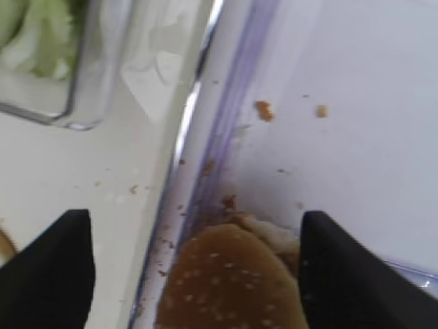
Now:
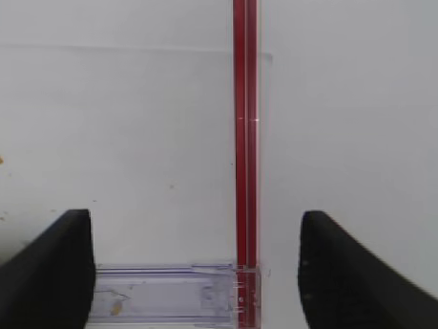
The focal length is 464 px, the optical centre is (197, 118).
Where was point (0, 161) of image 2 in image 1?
[323, 114]
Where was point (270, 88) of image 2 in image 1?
out of view
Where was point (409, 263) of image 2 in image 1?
out of view
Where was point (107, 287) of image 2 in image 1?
hidden
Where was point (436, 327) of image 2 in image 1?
on the gripper
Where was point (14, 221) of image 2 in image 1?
[301, 180]
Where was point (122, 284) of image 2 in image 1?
hidden
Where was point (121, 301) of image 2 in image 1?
hidden
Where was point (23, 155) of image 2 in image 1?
[350, 117]
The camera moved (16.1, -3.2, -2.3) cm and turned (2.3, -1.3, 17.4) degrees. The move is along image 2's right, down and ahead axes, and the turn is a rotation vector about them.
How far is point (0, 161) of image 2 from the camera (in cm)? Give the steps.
In image 1: (323, 114)
Lens distortion: small
Without the rotation = (323, 114) rotated by (-2.3, 1.3, -17.4) degrees = (330, 93)
Parallax in x = 330 - 0 = 330 px
Pixels from centre = 330 - 197 = 133 px
Depth = (focal length * move right - pixels from centre * move ahead) / parallax = (464 * 16.1 - 133 * (-2.3)) / 330 = (7470.4 - (-305.9)) / 330 = 7776.3 / 330 = 23.6 cm
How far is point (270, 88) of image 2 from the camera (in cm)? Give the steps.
In image 1: out of view, so can't triangulate
Depth ~ 22.0 cm
